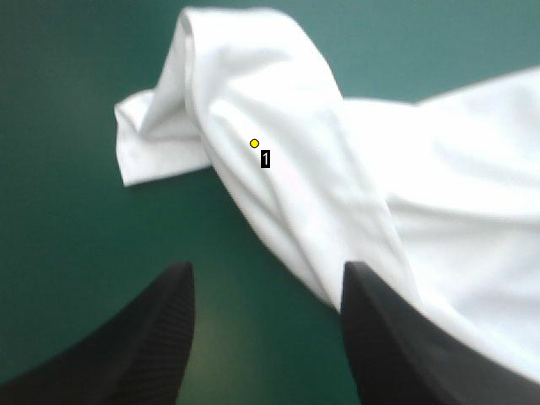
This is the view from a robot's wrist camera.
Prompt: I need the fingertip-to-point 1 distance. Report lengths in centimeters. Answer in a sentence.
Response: I'd put it at 12.1 centimetres.

